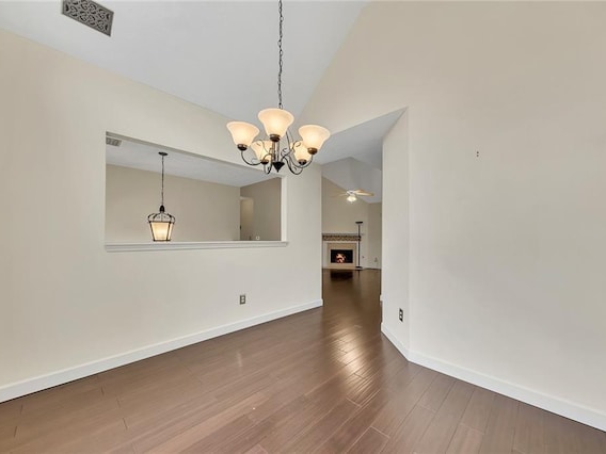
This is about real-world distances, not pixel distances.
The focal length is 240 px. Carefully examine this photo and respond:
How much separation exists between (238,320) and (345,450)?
2.07 meters

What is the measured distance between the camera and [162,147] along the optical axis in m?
2.55

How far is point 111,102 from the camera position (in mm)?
2210

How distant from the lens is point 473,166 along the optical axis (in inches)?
79.5

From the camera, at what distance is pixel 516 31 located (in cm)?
179

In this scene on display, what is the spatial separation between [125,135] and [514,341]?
12.1ft

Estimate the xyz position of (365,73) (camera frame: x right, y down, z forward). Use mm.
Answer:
(684, -1699, 2694)

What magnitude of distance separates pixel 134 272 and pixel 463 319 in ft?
9.86

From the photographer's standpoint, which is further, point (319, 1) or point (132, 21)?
point (319, 1)

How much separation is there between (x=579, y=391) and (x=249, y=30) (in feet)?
12.8

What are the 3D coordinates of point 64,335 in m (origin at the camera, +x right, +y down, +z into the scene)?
(-1.94, 0.88, 1.99)

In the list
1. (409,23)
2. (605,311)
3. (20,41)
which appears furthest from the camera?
(409,23)

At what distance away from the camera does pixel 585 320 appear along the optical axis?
1583 mm

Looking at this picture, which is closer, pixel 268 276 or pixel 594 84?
pixel 594 84

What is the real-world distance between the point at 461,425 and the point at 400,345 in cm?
99

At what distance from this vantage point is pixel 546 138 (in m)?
1.70

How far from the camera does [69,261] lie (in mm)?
2011

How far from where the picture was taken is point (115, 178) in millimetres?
4675

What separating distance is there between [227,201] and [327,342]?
4572 mm

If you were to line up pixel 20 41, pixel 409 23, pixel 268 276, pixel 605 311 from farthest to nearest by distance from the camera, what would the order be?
1. pixel 268 276
2. pixel 409 23
3. pixel 20 41
4. pixel 605 311

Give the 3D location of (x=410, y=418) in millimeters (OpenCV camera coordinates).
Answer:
(700, 1254, 1603)

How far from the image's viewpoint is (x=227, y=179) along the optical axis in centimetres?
562
